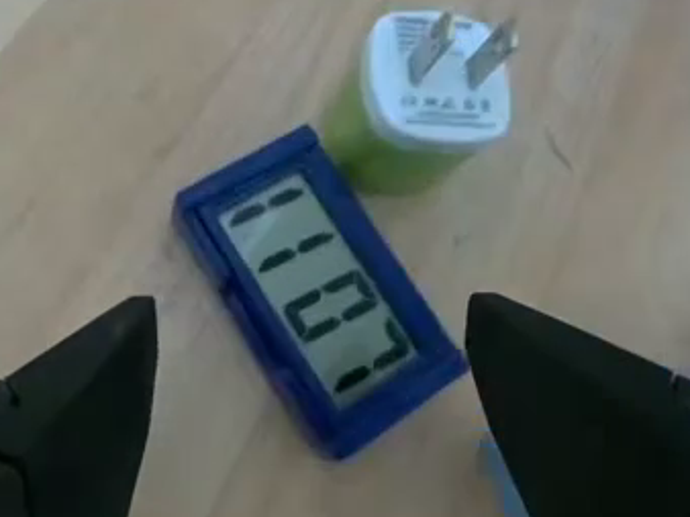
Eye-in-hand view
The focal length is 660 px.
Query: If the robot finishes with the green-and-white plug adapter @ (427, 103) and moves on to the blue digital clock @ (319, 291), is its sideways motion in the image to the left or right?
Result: Left.
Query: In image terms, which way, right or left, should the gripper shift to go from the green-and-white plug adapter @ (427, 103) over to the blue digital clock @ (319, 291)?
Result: Left.
